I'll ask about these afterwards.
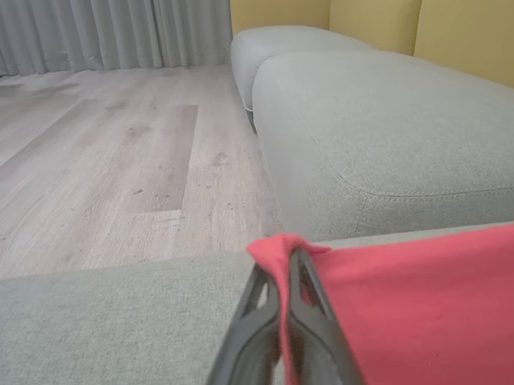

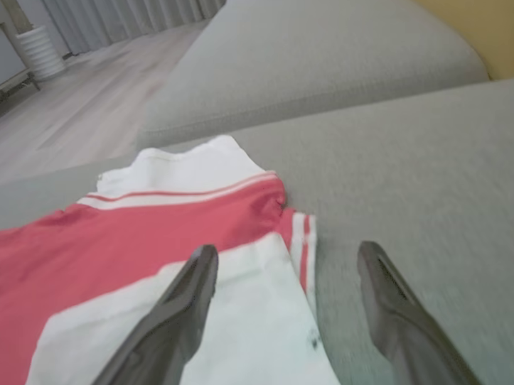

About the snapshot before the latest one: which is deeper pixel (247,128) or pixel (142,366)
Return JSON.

{"result": "pixel (247,128)"}

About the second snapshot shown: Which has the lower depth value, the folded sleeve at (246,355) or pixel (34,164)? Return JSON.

{"result": "folded sleeve at (246,355)"}

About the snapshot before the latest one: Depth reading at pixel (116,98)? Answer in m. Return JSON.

{"result_m": 2.32}

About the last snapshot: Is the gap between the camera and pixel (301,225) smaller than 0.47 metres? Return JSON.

{"result": true}

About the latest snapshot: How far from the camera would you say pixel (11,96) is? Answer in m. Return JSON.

{"result_m": 2.87}

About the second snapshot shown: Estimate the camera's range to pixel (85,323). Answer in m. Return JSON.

{"result_m": 0.18}

